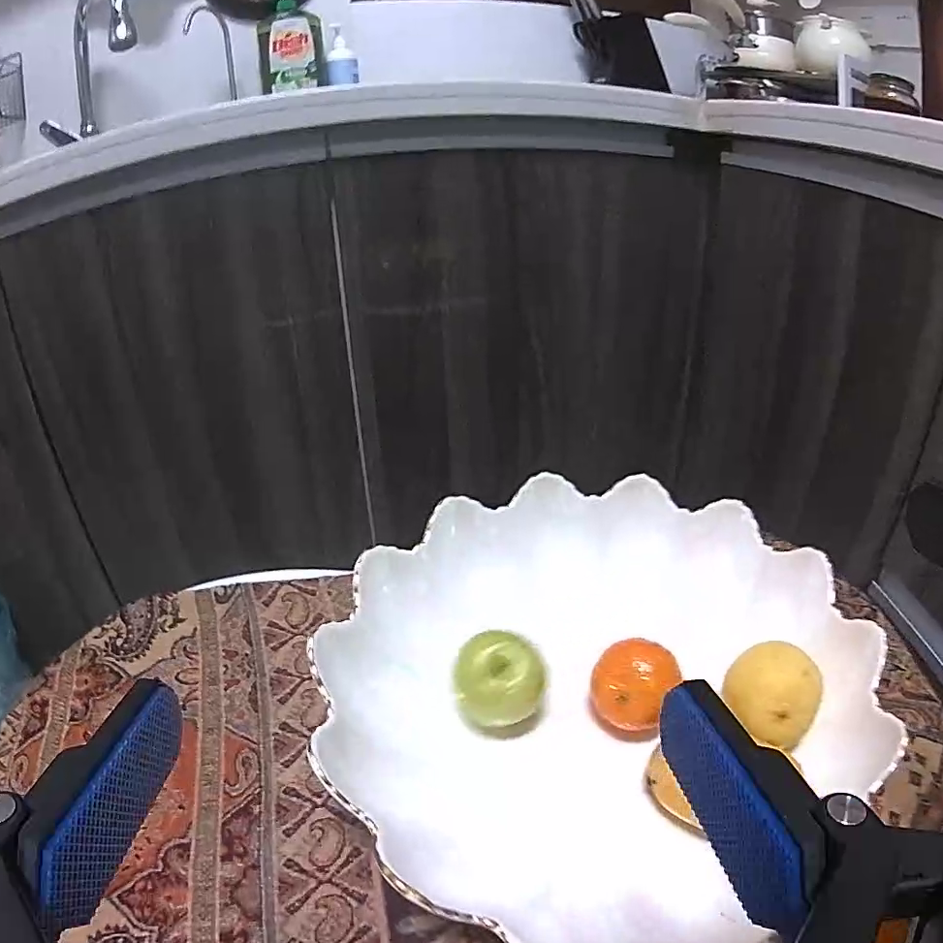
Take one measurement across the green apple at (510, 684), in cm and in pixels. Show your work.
Real size ~ 4.7 cm
Opposite edges: (452, 684), (547, 684)
Size in pixels = 547 - 452 = 95 px
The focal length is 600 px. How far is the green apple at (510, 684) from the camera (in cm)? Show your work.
Depth = focal length * real size / size in pixels = 600 * 4.7 / 95 = 29.7 cm
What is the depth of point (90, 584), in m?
0.782
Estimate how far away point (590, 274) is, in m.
0.641
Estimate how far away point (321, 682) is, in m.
0.256
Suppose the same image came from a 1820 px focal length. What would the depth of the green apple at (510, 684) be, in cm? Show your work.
Depth = focal length * real size / size in pixels = 1820 * 4.7 / 95 = 90.0 cm
